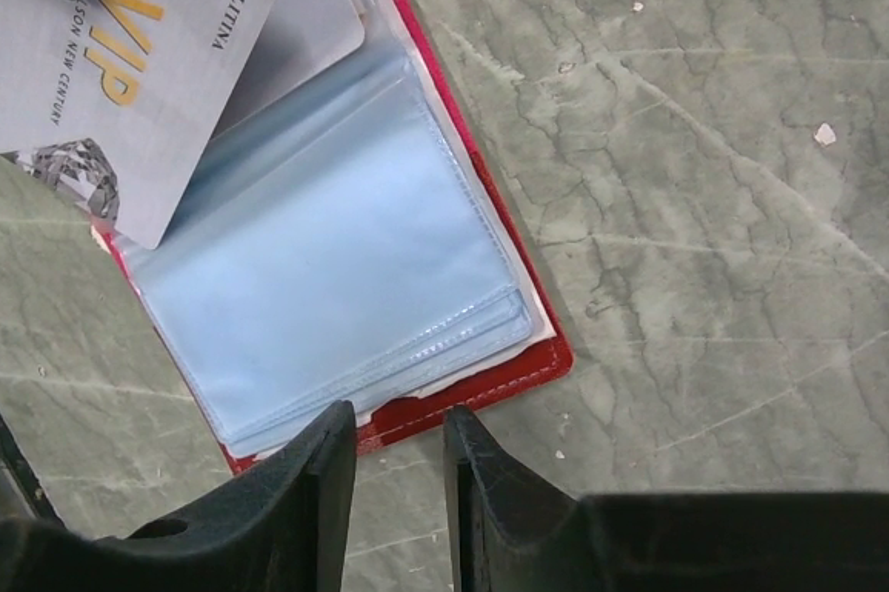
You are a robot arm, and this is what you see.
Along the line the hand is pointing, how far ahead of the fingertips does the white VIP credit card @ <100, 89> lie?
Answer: approx. 4.4 centimeters
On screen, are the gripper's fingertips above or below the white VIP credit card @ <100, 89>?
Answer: below
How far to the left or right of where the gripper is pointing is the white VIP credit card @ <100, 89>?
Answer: left: 6.8 centimeters
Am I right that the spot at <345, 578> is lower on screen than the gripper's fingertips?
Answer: yes
